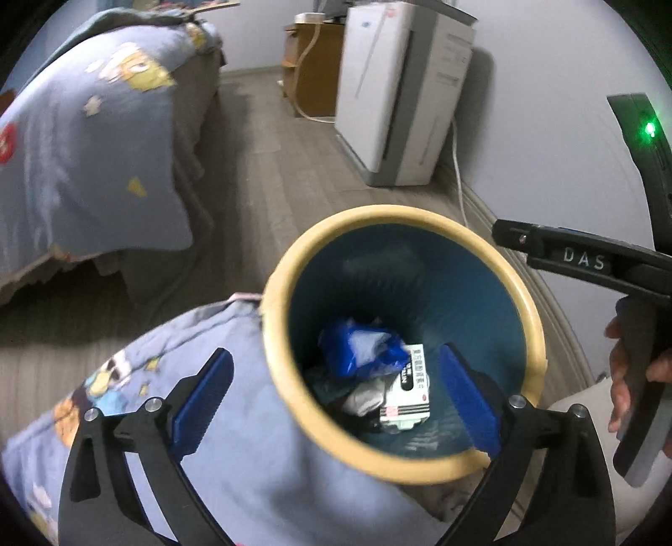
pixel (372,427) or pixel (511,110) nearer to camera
Pixel (372,427) is nearer.
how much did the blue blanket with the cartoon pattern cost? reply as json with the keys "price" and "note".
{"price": null, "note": "can't tell the price from a photo"}
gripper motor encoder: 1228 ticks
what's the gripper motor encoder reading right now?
1228 ticks
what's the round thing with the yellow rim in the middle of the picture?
a trash bin
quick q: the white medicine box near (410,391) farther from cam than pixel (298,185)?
no
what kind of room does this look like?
a bedroom
